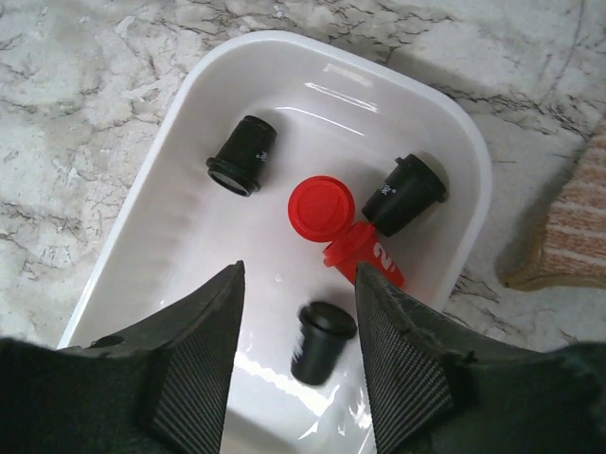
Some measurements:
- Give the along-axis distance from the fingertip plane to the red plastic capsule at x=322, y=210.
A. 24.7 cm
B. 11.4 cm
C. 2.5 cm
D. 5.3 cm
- D
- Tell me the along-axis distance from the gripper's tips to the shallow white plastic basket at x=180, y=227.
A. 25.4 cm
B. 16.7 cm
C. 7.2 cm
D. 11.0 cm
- C
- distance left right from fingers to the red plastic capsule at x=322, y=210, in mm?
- 15 mm right
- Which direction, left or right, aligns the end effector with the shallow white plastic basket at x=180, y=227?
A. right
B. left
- B
